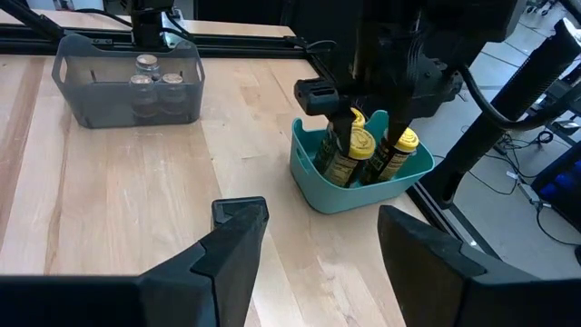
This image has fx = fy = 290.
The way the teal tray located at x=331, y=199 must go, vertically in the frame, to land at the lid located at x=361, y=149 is up.
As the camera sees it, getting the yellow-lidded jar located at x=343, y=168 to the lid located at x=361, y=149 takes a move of 2 cm to the right, 2 cm up and 3 cm back.
